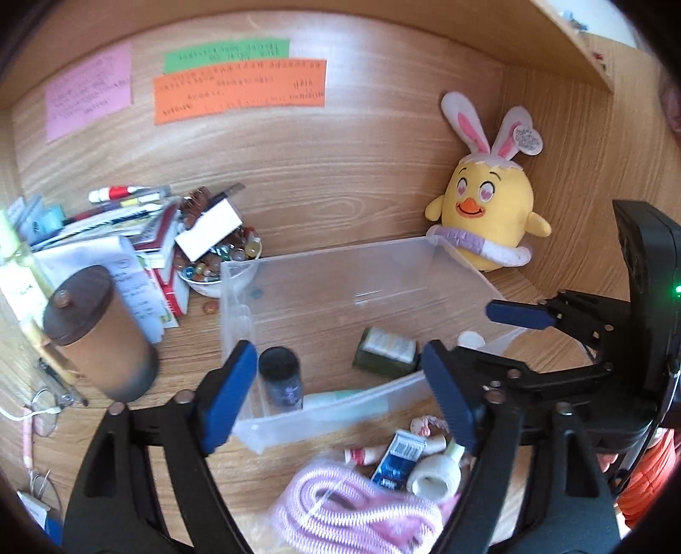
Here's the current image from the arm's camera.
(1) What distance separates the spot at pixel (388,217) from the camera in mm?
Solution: 419 mm
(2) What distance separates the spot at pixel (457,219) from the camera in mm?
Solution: 346 mm
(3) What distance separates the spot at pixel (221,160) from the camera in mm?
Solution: 275 mm
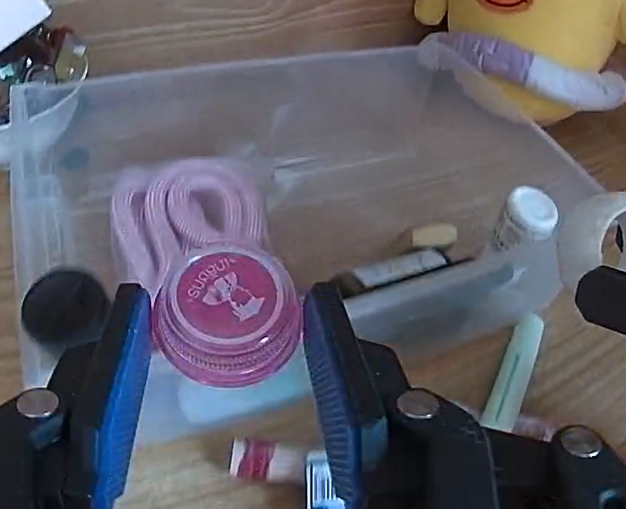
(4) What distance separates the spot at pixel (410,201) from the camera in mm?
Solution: 333 mm
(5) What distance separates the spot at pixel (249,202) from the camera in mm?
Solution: 276 mm
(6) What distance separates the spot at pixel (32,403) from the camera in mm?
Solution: 74 mm
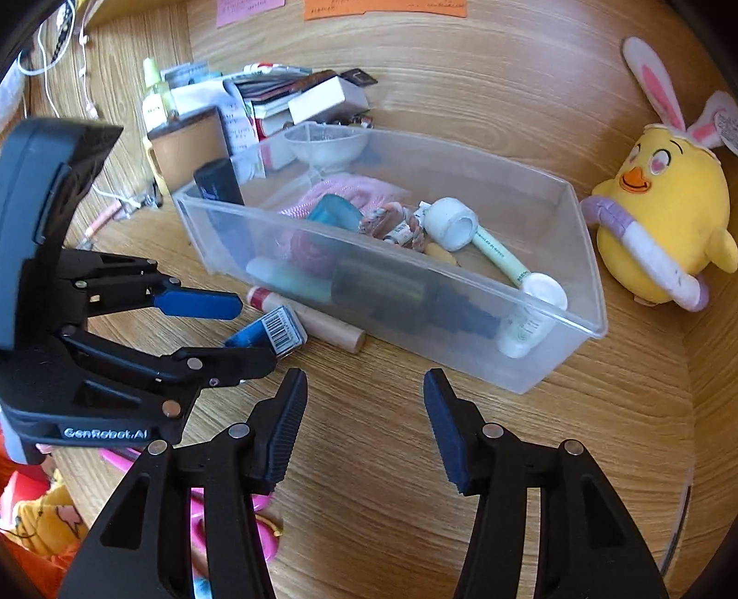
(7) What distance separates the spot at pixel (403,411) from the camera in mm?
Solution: 143 mm
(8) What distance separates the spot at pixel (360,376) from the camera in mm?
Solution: 158 mm
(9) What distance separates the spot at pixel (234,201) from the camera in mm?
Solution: 162 mm
